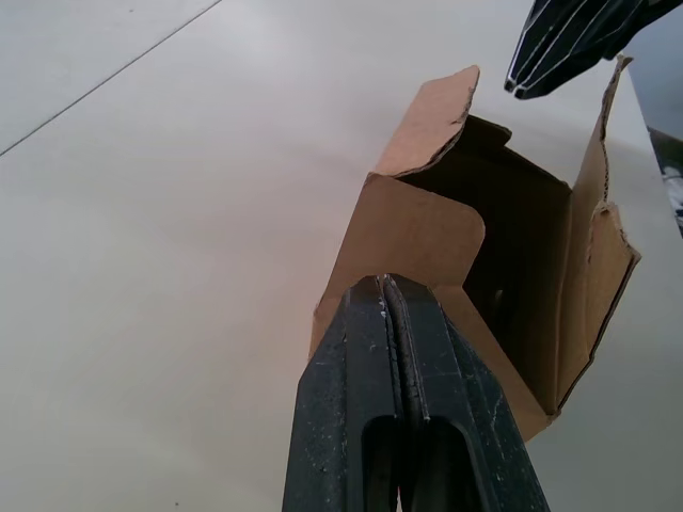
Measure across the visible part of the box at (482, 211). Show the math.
Real size: about 6.4 cm
Edge pixels: (375, 168), (631, 271)
Size in pixels = sqrt((631 - 375)^2 + (271 - 168)^2) = 276 px
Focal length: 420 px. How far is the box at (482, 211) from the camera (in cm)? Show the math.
Distance = focal length * real size / size in pixels = 420 * 6.4 / 276 = 9.7 cm
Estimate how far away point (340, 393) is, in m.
0.06
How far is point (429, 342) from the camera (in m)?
0.07
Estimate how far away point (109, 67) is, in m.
0.29
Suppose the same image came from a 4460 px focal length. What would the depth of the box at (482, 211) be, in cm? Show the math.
Distance = focal length * real size / size in pixels = 4460 * 6.4 / 276 = 103.4 cm
